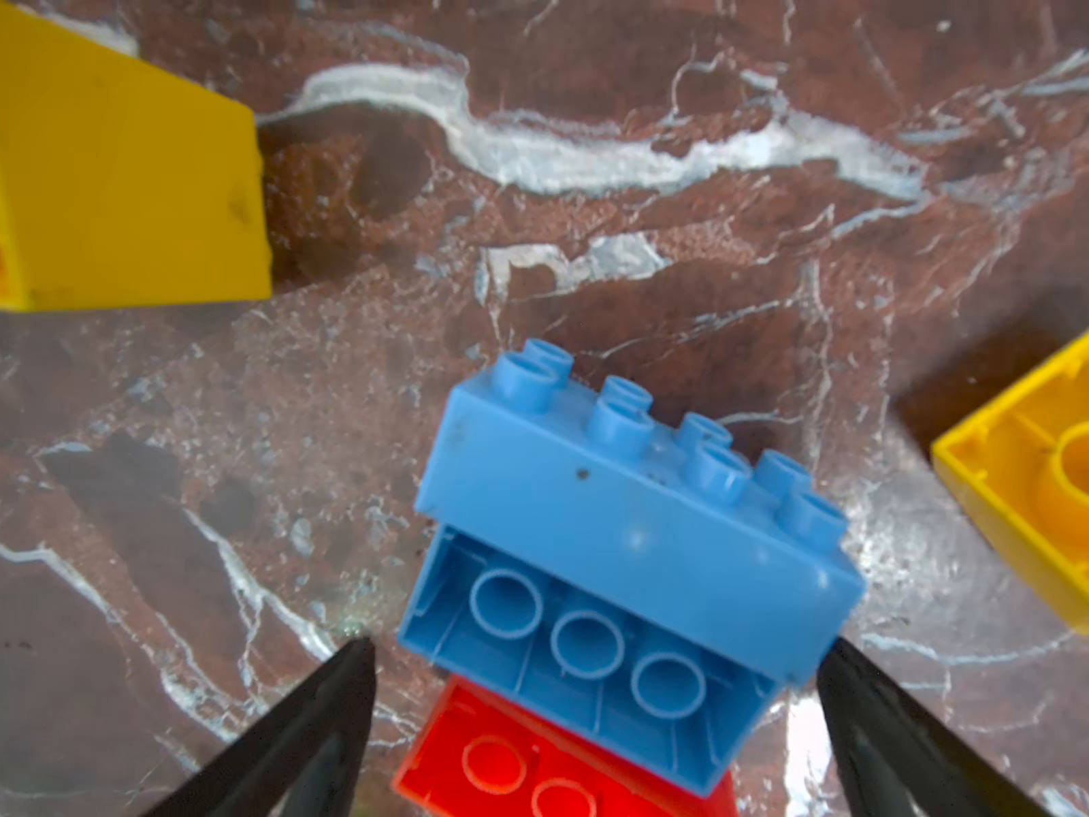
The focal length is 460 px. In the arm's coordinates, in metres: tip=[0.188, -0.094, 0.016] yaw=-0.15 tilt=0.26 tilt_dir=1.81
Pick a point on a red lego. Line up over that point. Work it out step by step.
Red lego: pixel (490, 761)
Where the gripper would land: (590, 671)
Error right in the picture ≈ -0.020 m
Error up in the picture ≈ -0.016 m
Picture right, in the arm's axes = (cos(yaw), sin(yaw)) = (cos(-0.15), sin(-0.15)) = (0.989, -0.149)
Picture up, in the arm's axes = (-sin(yaw), cos(yaw)) = (0.149, 0.989)
Move = error right * picture right + error up * picture up = -0.020 * (0.989, -0.149) + (-0.016) * (0.149, 0.989) = (-0.022, -0.013) m
New position = tip + move = (0.188, -0.094) + (-0.022, -0.013) = (0.166, -0.107) m
Length of the move = sqrt((-0.022)^2 + (-0.013)^2) = 0.026 m
Lined up to begin with (within 0.02 m)? 0.026 >= 0.02, so no
